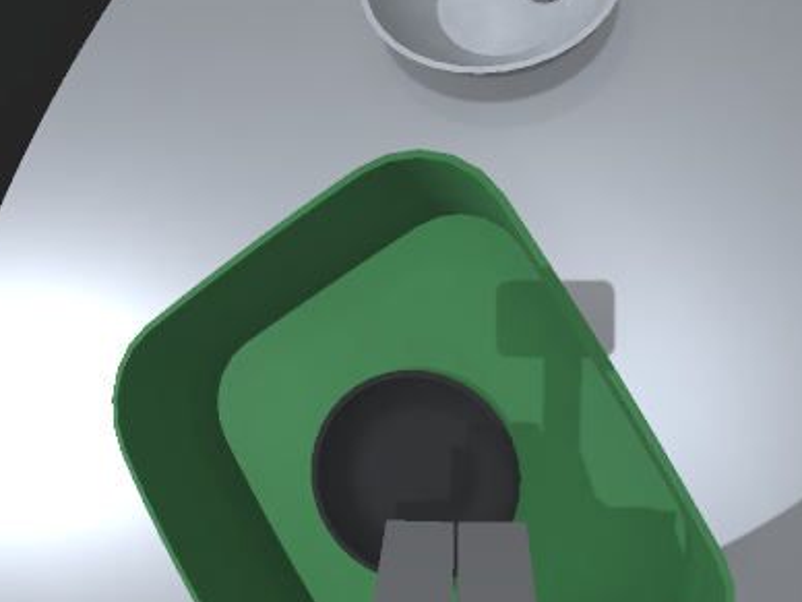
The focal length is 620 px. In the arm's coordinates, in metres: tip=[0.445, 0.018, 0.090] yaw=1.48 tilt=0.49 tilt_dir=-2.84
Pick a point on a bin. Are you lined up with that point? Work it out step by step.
Bin: at (360, 315)
Going straight down, the gripper lands at: (517, 464)
Offset right in the image: about -0.073 m
Offset up in the image: about 0.061 m
Image right, in the arm's axes = (cos(yaw), sin(yaw)) = (cos(1.48), sin(1.48)) = (0.091, 0.996)
Image up, in the arm's axes = (-sin(yaw), cos(yaw)) = (-0.996, 0.091)
Move = offset right * image right + offset up * image up = -0.073 * (0.091, 0.996) + 0.061 * (-0.996, 0.091) = (-0.067, -0.067) m
Target = tip + move = (0.445, 0.018) + (-0.067, -0.067) = (0.378, -0.049) m
Length of the move = sqrt((-0.067)^2 + (-0.067)^2) = 0.095 m
Lined up (within 0.02 m)? 0.095 >= 0.02, so no
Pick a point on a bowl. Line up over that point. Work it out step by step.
Bowl: at (412, 460)
Going straight down, the gripper lands at: (517, 464)
Offset right in the image: about -0.047 m
Offset up in the image: about -0.002 m
Image right, in the arm's axes = (cos(yaw), sin(yaw)) = (cos(1.48), sin(1.48)) = (0.091, 0.996)
Image up, in the arm's axes = (-sin(yaw), cos(yaw)) = (-0.996, 0.091)
Move = offset right * image right + offset up * image up = -0.047 * (0.091, 0.996) + (-0.002) * (-0.996, 0.091) = (-0.002, -0.047) m
Target = tip + move = (0.445, 0.018) + (-0.002, -0.047) = (0.443, -0.029) m
Length of the move = sqrt((-0.002)^2 + (-0.047)^2) = 0.047 m
Lined up already (within 0.02 m)? 0.047 >= 0.02, so no
